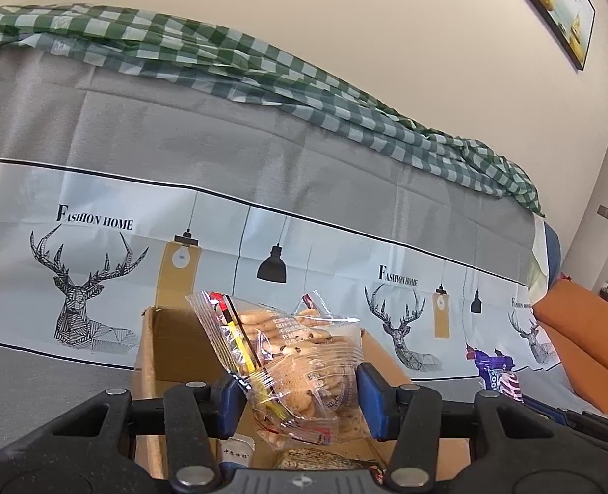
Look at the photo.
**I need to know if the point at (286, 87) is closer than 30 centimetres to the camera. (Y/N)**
N

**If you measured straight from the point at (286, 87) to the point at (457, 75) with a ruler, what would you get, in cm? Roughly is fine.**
Approximately 63 centimetres

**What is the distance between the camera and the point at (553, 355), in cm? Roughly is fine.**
Approximately 95 centimetres

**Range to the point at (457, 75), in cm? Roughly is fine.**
Approximately 94 centimetres

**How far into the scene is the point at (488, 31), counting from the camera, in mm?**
Approximately 932 millimetres

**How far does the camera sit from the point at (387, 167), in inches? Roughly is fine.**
Approximately 30 inches

